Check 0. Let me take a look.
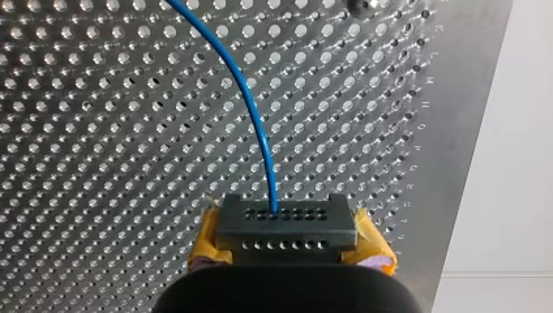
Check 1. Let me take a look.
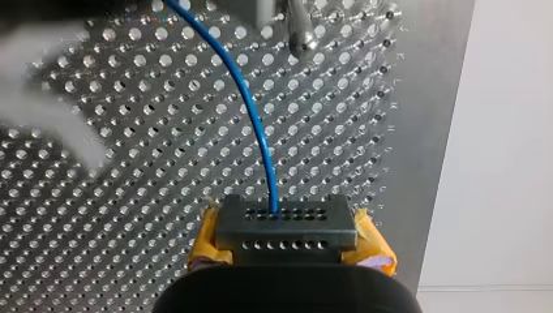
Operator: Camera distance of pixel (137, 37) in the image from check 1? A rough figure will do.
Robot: 12 inches
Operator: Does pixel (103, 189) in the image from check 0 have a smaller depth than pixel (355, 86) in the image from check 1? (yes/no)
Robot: no
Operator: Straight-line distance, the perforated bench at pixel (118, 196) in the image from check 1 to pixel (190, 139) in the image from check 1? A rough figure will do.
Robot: 4 inches
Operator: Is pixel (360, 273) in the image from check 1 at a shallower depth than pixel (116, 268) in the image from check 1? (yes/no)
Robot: yes
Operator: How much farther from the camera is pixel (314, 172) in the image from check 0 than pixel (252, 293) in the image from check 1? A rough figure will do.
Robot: 11 inches
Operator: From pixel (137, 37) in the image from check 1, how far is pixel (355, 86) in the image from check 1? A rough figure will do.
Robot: 7 inches
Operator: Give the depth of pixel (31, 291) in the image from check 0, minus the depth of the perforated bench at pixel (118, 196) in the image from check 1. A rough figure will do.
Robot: 3 inches
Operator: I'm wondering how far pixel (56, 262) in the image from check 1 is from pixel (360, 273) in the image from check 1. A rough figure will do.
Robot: 16 inches
